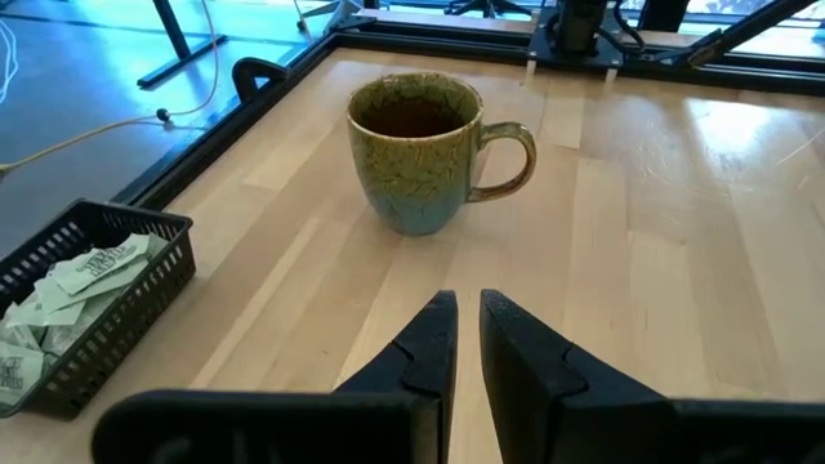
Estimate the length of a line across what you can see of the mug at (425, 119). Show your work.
Actual span ≈ 11.7 cm
Edge pixels: (403, 74), (467, 201)
Span in pixels = sqrt((467 - 403)^2 + (201 - 74)^2) = 142 px
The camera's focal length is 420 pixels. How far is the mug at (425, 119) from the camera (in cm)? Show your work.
Distance = focal length * actual span / span in pixels = 420 * 11.7 / 142 = 34.6 cm
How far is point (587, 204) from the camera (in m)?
0.392
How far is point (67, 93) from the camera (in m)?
2.447
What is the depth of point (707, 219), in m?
0.373
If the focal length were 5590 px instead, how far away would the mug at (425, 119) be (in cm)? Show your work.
Distance = focal length * actual span / span in pixels = 5590 * 11.7 / 142 = 460.6 cm
